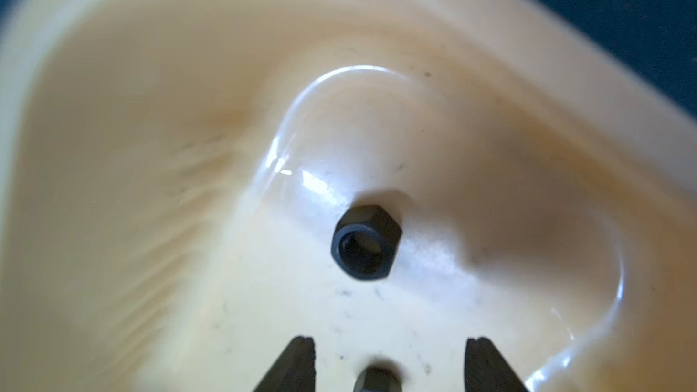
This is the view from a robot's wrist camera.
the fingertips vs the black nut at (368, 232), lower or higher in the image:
lower
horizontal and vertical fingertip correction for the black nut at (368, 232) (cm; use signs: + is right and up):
(0, 3)
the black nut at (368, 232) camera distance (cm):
10
